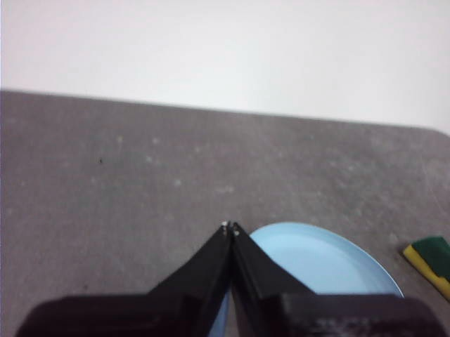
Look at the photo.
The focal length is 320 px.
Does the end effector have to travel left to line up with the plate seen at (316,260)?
Nope
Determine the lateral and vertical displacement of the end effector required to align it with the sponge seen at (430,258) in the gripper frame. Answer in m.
Shift 0.276 m right and 0.198 m down.
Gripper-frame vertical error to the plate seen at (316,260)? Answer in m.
It's 0.186 m down.
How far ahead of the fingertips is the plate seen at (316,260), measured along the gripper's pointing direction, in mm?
Something like 233 mm.
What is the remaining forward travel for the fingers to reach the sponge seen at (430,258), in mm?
Approx. 256 mm.
